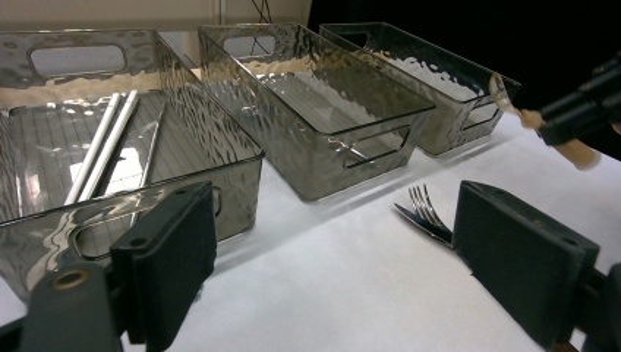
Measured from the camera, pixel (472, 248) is 85 millimeters away.
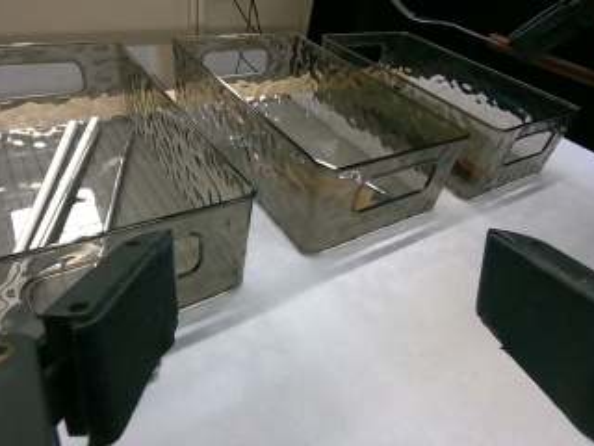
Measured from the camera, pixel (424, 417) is 216 millimeters away.
